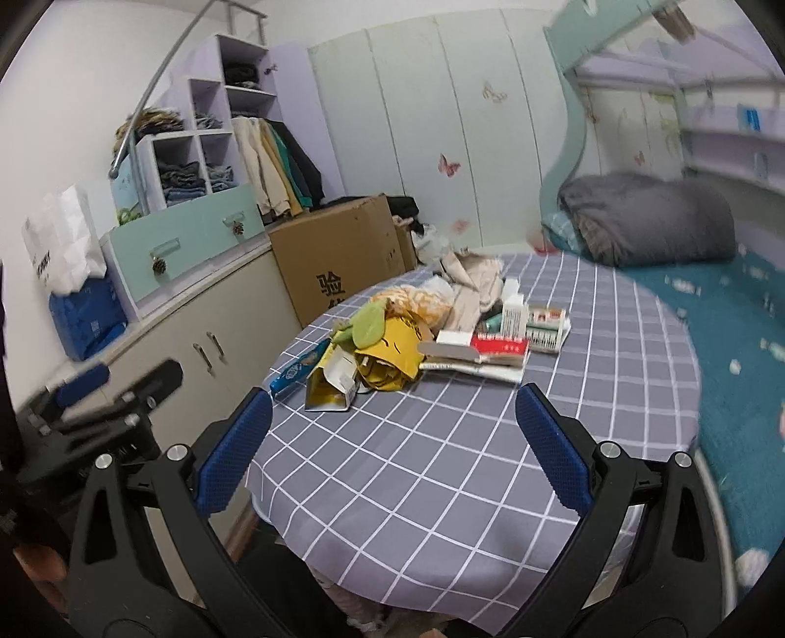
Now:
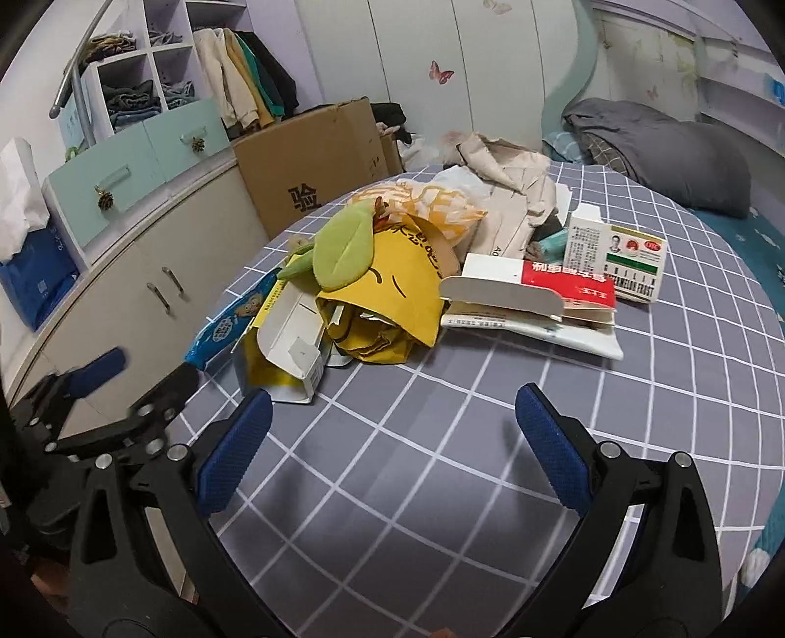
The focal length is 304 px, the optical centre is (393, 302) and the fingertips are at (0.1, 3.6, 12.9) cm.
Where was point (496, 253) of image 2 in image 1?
[458, 330]
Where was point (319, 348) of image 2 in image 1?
[354, 380]
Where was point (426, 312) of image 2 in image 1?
[411, 361]
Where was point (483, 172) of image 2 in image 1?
[456, 277]
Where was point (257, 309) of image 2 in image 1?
[317, 360]
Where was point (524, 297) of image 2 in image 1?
[466, 352]
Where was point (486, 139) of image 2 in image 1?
[459, 254]
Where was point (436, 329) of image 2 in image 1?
[416, 370]
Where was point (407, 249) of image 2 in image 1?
[403, 328]
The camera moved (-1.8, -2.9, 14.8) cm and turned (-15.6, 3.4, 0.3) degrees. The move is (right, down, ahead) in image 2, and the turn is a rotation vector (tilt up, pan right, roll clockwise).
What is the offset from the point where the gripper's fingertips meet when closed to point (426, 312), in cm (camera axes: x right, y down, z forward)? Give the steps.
Same point in image 1: (411, 361)
Lens distortion: too large to triangulate
Depth by eye ≈ 16.3 cm
Right of the camera = (x − centre x) × depth ÷ focal length = (426 − 393) × 16.3 ÷ 304 = 1.8 cm
Down from the camera = (y − centre y) × depth ÷ focal length = (312 − 302) × 16.3 ÷ 304 = 0.5 cm
From the fingertips = (right, down, depth) − fingertips = (1.8, 0.5, 16.3) − (0.1, 3.6, 12.9) = (1.7, -3.1, 3.4) cm
Is that point where the fingertips would close? no
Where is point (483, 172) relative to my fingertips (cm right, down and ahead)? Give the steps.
Same point in image 1: (456, 277)
Lens distortion: too large to triangulate
Depth by eye ≈ 23.9 cm
Right of the camera ≈ 7.8 cm
Down from the camera ≈ -11.4 cm
From the fingertips = (right, down, depth) − fingertips = (7.8, -11.4, 23.9) − (0.1, 3.6, 12.9) = (7.7, -15.0, 11.0) cm
Is that point where the fingertips would close? no
